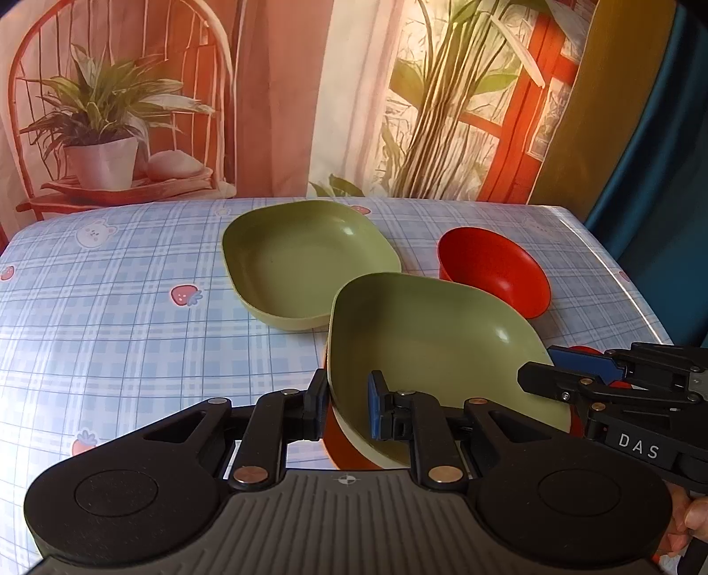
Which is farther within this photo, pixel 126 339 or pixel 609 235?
pixel 609 235

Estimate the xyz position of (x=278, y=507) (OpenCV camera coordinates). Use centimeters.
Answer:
(-1.2, 3.8, 4.9)

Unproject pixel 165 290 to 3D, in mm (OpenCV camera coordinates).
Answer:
(-159, -5, 260)

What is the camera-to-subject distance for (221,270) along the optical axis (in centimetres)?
28.5

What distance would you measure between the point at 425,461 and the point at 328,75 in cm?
42.8

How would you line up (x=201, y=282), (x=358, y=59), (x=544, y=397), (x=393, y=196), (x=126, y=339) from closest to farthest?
(x=544, y=397) → (x=126, y=339) → (x=201, y=282) → (x=358, y=59) → (x=393, y=196)

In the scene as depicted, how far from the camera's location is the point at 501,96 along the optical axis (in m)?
0.38

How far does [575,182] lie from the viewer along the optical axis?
0.54 m

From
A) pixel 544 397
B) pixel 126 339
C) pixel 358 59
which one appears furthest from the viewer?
pixel 358 59

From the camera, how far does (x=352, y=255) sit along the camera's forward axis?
32.3cm

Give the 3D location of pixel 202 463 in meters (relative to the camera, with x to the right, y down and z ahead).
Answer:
(-0.032, 0.038, 0.062)

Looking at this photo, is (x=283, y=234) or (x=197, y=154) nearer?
(x=283, y=234)

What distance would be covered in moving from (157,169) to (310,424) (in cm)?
46.2

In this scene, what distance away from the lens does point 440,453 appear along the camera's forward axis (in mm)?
65

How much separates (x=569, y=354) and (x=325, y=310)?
0.19 meters

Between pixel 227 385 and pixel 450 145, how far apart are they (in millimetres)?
437

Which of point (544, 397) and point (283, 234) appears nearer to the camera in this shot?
point (544, 397)

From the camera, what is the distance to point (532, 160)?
0.46 metres

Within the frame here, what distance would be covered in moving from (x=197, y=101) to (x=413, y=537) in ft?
1.52

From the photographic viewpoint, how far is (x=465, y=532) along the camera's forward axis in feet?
0.14

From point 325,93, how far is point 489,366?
0.37m

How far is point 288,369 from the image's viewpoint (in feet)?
0.76

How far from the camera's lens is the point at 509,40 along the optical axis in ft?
1.01
